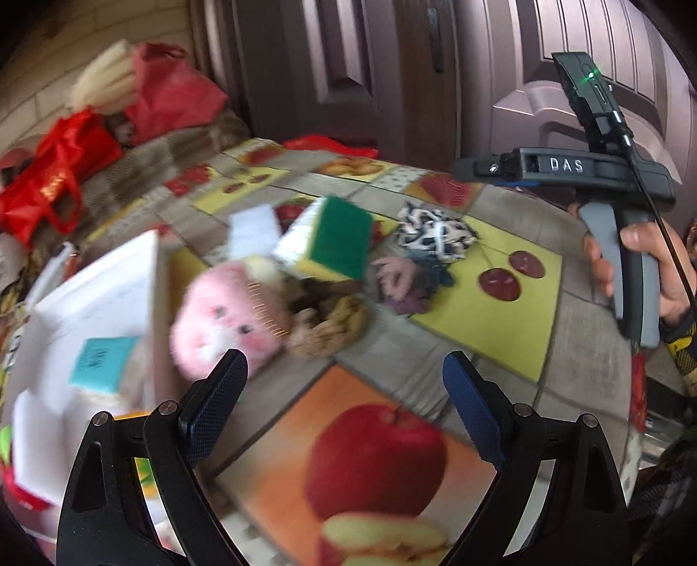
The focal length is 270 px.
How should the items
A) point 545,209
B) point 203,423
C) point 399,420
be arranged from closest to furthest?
point 203,423, point 399,420, point 545,209

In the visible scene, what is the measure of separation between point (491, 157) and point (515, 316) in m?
0.112

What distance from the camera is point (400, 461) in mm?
111

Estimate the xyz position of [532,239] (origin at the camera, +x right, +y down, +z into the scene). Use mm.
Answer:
(197, -48, 230)

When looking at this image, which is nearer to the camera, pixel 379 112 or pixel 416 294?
pixel 416 294

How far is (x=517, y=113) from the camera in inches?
15.83

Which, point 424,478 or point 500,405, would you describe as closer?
point 500,405

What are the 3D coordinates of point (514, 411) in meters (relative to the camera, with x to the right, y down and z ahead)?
(0.053, 0.040, 0.065)

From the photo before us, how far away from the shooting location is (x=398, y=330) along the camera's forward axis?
0.562 ft

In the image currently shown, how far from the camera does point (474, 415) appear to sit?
75 mm

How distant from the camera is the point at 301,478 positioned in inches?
4.27

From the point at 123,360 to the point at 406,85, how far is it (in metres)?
0.595

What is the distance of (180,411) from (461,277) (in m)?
0.204

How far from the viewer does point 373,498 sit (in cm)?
9.8

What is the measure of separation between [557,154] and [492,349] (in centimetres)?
12.7

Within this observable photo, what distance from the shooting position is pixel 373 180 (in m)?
0.341

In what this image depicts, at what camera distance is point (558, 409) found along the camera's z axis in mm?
110
